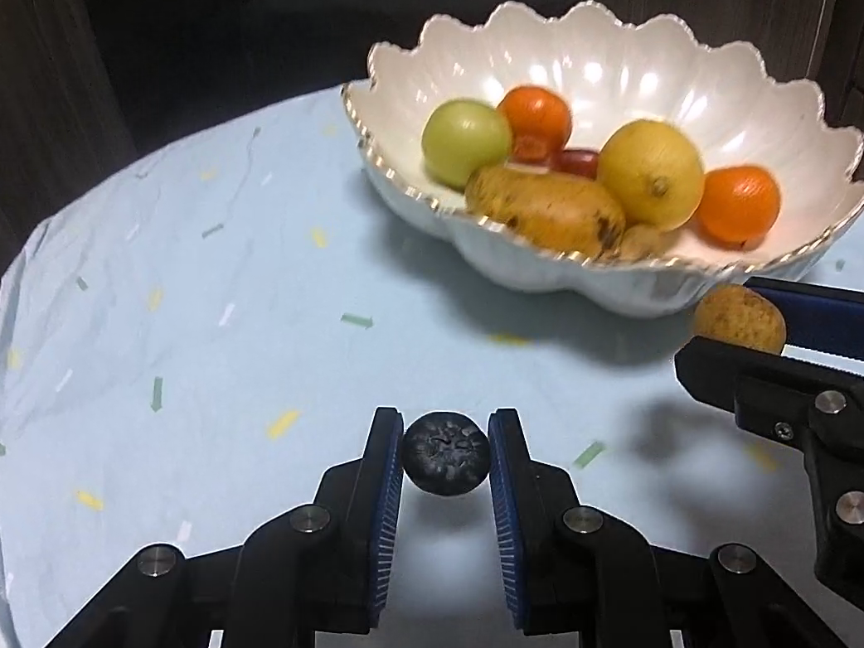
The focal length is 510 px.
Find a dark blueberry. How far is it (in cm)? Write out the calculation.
Location: (444, 447)
Edges: (445, 412), (445, 495)
Span in pixels = 495 − 412 = 83 px
Actual span ≈ 1.9 cm
Distance from the camera = focal length × actual span / span in pixels = 510 × 1.9 / 83 = 11.7 cm
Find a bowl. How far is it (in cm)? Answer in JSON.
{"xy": [614, 70], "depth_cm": 33.2}
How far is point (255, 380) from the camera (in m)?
0.20
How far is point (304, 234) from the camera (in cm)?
26.8
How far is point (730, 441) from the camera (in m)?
0.17
